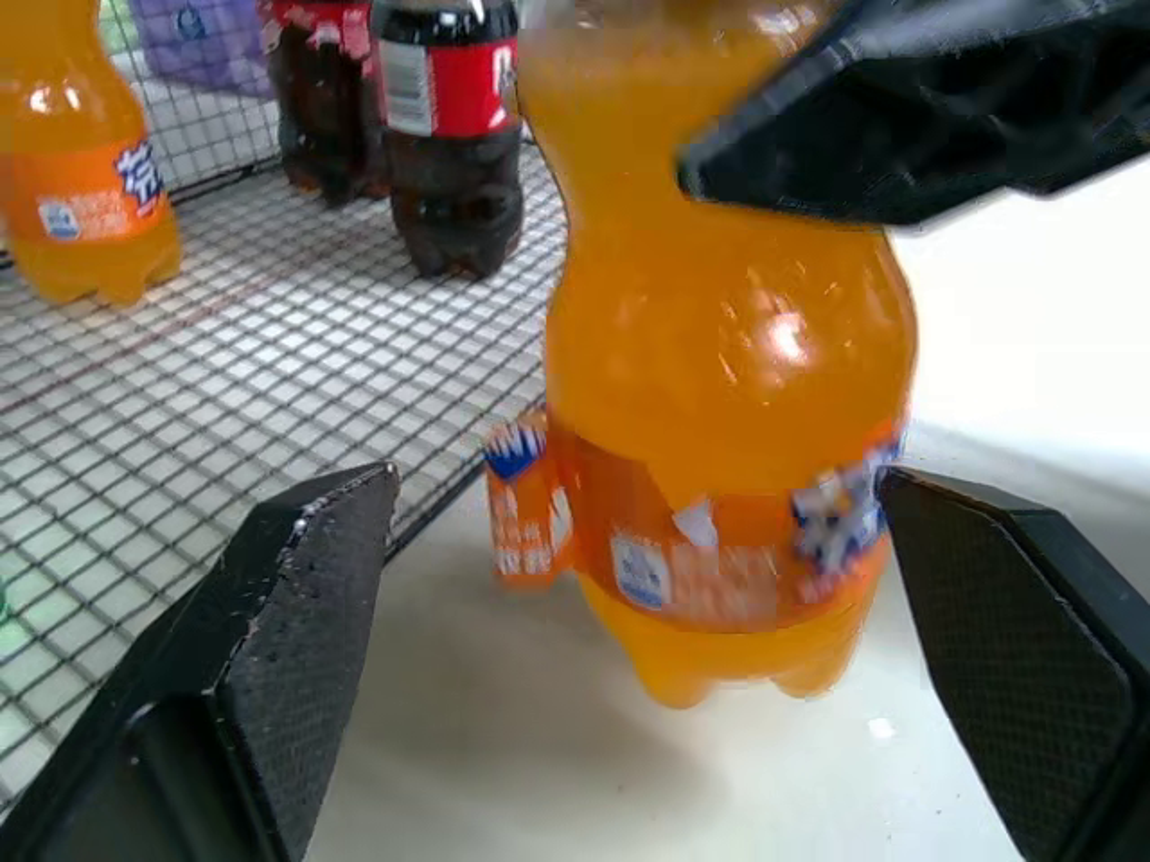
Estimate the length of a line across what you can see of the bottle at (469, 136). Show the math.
Physical size ≈ 5.4 cm
Edges: (387, 139), (520, 135)
Apparent size = sqrt((520 - 387)^2 + (139 - 135)^2) = 133 px
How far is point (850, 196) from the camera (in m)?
0.07
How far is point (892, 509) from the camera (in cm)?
10.5
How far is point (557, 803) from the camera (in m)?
0.15
